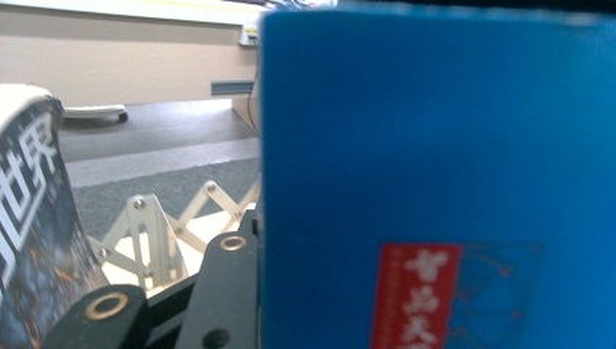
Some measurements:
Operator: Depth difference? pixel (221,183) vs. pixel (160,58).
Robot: 0.25 m.
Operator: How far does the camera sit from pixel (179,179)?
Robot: 1.51 m.
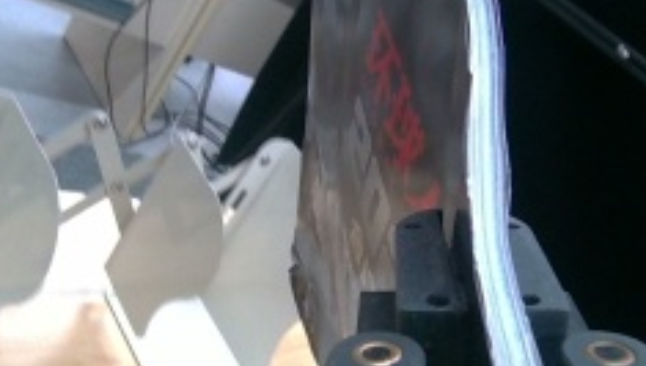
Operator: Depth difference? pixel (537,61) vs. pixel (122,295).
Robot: 0.89 m.
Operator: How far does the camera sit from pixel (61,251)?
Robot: 0.50 m.
